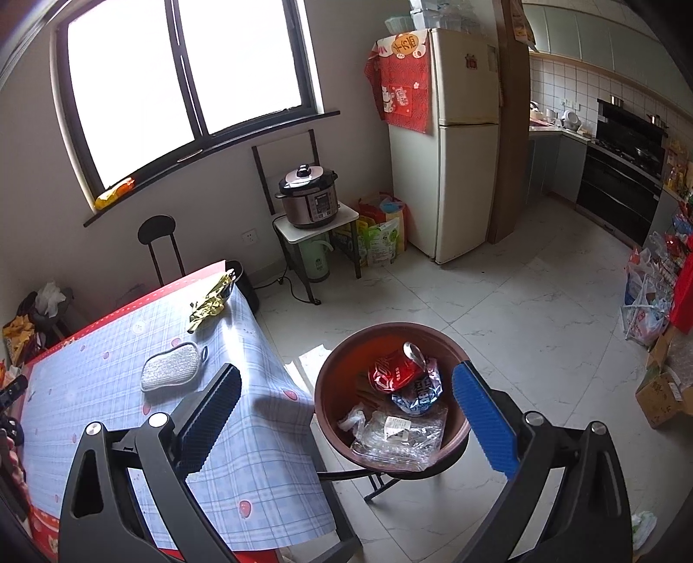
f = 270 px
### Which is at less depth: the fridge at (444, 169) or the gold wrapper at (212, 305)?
gold wrapper

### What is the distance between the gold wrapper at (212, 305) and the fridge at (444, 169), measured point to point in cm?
118.5

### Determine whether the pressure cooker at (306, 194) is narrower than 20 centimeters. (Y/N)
N

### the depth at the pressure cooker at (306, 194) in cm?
114.0

